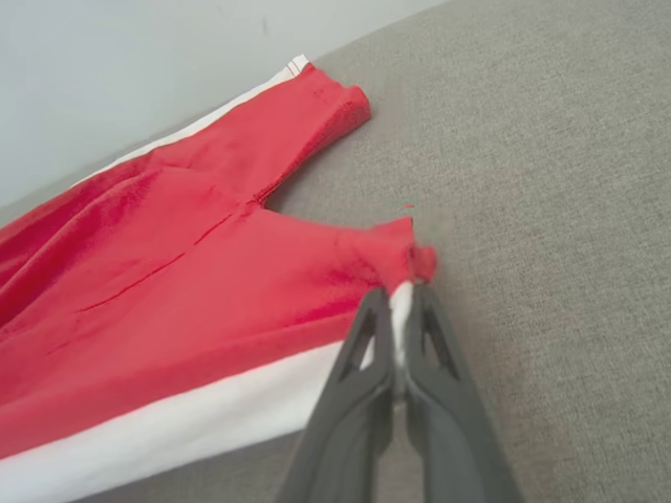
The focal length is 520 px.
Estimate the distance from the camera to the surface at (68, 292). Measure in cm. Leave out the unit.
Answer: 32.7
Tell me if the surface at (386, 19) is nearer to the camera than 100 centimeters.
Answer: Yes
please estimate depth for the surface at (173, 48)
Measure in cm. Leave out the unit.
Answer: 63.4
